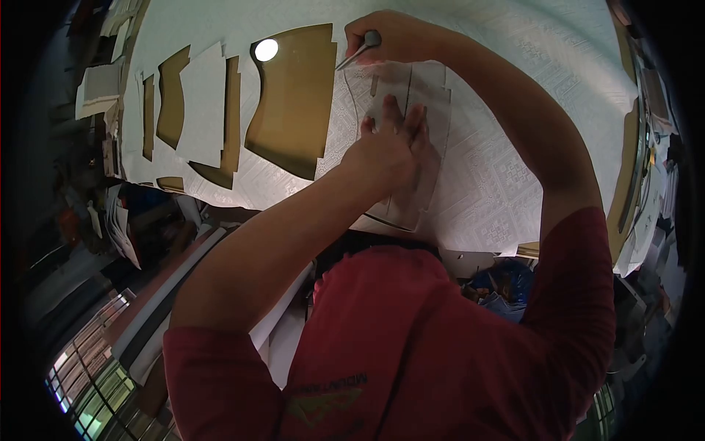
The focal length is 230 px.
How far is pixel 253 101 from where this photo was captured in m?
0.354

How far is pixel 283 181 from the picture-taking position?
15.69 inches

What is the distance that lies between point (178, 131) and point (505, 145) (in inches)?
27.14

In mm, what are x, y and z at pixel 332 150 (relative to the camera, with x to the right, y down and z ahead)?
(-27, -106, 361)

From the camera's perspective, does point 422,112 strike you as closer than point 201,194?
Yes

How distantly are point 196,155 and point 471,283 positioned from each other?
161.6 centimetres

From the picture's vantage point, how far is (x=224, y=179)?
0.425 meters

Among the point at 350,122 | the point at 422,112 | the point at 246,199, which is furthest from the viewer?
the point at 246,199

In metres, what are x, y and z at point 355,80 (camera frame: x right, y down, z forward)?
(0.011, -0.212, 0.311)

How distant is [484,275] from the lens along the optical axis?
1.292 meters

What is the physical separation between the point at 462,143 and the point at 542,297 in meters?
0.252

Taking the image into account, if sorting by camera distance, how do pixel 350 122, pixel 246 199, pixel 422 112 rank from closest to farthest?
pixel 422 112, pixel 350 122, pixel 246 199

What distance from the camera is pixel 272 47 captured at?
1502 millimetres

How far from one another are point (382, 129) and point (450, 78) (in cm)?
14.8

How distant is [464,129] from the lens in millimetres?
301

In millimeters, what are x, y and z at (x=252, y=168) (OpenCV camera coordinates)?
(-187, -90, 405)

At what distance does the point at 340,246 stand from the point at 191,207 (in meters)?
1.856

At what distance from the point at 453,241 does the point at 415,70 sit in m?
0.295

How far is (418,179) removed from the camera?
34.6 centimetres

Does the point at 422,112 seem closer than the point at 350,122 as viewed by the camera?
Yes

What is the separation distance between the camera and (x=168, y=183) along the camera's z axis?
48.6cm

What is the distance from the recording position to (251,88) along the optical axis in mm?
346
